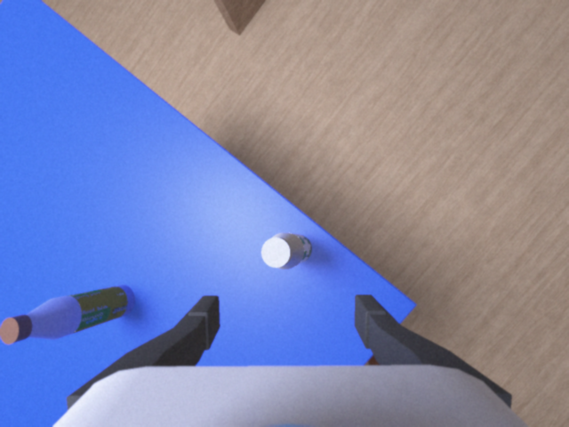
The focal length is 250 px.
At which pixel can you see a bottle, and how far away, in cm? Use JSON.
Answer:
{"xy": [284, 252], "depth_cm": 25.1}

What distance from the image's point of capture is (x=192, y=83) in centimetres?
152.0

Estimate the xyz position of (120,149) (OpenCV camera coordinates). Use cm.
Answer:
(-31.0, -12.0, 47.1)

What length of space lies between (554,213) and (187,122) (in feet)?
4.677

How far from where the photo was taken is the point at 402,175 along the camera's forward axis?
1185mm

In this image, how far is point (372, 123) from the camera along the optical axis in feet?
4.076

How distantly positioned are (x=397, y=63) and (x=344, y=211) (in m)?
0.783

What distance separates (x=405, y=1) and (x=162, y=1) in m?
1.504

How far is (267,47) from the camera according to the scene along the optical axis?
4.677 feet

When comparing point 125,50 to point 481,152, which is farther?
point 125,50

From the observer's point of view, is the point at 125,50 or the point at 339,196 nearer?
the point at 339,196

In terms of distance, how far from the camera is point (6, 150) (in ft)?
1.786

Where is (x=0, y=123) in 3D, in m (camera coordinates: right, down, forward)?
(-0.635, -0.202, 0.558)

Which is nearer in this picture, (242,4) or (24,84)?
(24,84)

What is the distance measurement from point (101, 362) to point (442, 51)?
168.1 centimetres

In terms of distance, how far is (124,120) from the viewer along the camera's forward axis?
1.562 ft

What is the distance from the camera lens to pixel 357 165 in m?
1.238

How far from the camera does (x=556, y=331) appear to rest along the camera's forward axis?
990mm
